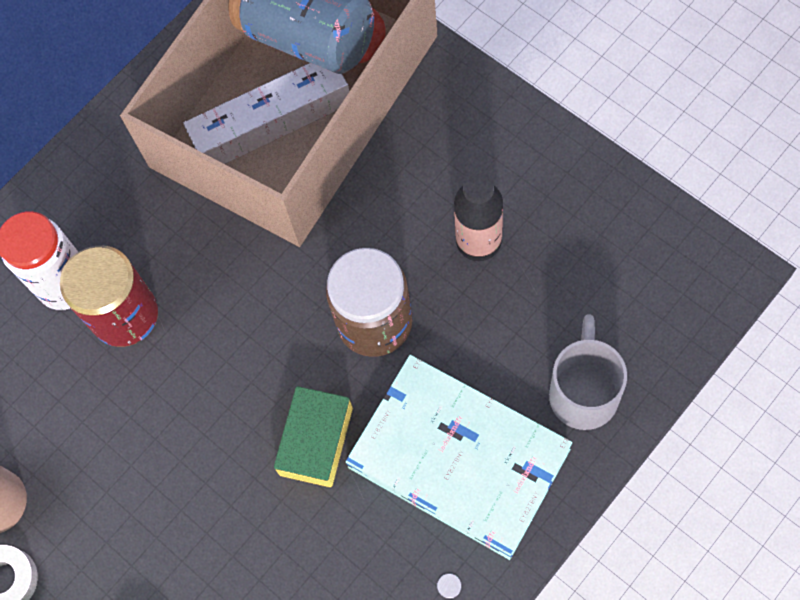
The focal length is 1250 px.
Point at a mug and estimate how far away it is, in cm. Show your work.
Pixel: (587, 381)
Edges: (562, 421), (611, 347)
Span in the image = √((611 - 562)² + (421 - 347)²) = 89 px
True span ≈ 9.2 cm
Distance = focal length × true span / span in the image = 1250 × 9.2 / 89 = 129.2 cm
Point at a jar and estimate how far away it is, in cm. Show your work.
Pixel: (369, 302)
Edges: (332, 314), (407, 289)
Span in the image = √((407 - 332)² + (314 - 289)²) = 79 px
True span ≈ 7.7 cm
Distance = focal length × true span / span in the image = 1250 × 7.7 / 79 = 121.8 cm
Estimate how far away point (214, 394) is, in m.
1.299
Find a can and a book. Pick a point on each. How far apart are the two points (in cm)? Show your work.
Can: pixel (109, 296), depth ≈ 122.5 cm
Book: pixel (459, 456), depth ≈ 123.0 cm
Difference in the image plane ≈ 37.9 cm
Depth difference = 123.0 - 122.5 = 0.5 cm
Total distance = √(difference in the image plane² + depth difference²) = √(37.9² + 0.5²) = 37.9 cm
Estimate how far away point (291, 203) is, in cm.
126.3
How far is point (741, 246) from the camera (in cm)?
131.9
